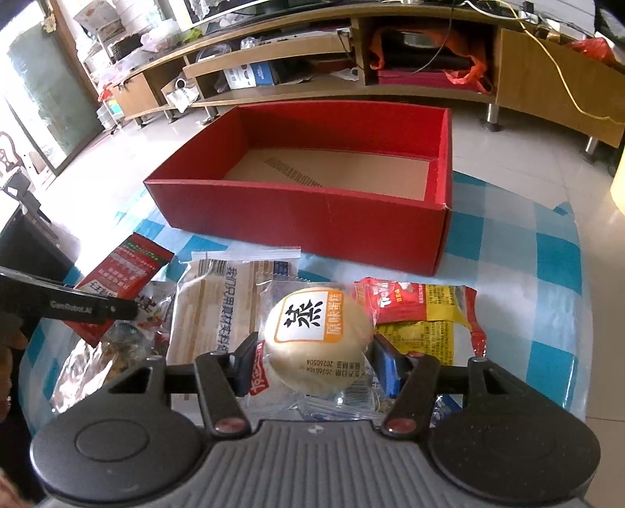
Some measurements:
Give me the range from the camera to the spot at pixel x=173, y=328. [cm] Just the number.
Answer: 18.3
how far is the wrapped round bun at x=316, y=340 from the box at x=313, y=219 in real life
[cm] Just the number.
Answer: 11.7
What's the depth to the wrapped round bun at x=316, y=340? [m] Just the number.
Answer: 0.117
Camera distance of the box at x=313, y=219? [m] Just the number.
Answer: 0.213
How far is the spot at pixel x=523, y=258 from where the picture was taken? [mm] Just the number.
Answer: 204
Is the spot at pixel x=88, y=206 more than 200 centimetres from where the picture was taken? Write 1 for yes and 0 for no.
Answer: 0
